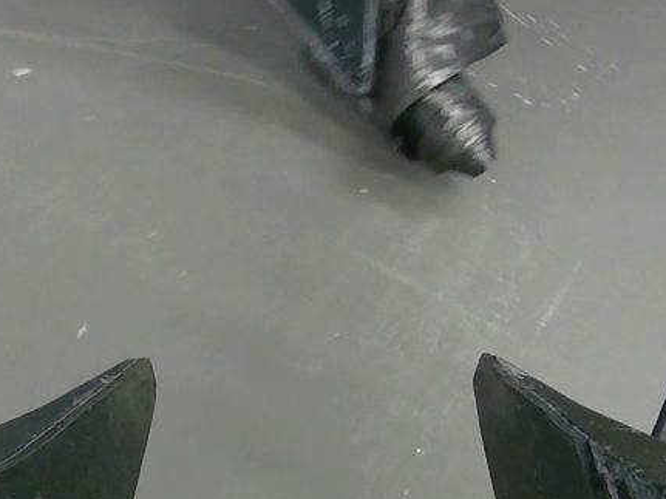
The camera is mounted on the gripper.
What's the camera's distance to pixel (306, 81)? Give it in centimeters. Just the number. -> 35.8
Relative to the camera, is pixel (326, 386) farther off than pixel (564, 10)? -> no
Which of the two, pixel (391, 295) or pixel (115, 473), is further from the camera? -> pixel (391, 295)
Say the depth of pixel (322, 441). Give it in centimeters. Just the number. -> 29.8
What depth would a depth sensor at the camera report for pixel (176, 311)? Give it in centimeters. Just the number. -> 31.3
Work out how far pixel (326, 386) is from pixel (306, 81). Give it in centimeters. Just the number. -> 17.6
